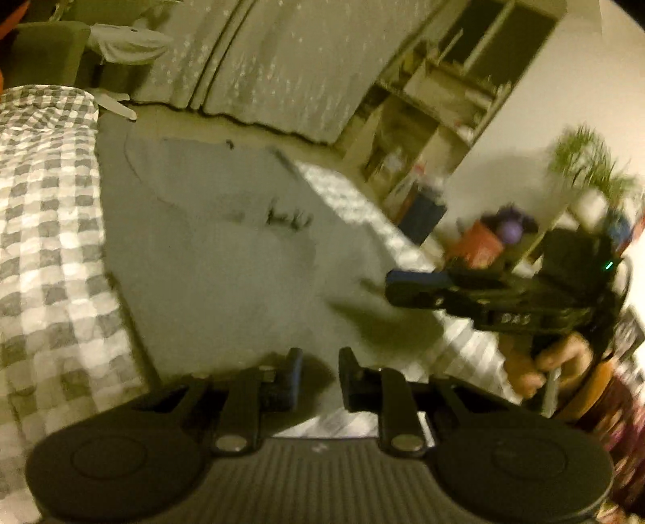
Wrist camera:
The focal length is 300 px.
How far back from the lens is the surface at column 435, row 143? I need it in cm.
169.9 centimetres
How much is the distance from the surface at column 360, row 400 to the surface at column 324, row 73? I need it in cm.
207.4 centimetres
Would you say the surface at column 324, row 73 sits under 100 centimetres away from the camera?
nope
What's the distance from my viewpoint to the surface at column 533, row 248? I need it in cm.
132.0 centimetres
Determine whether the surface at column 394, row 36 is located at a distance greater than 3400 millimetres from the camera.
nope
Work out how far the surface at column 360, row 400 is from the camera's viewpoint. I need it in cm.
10.0 centimetres
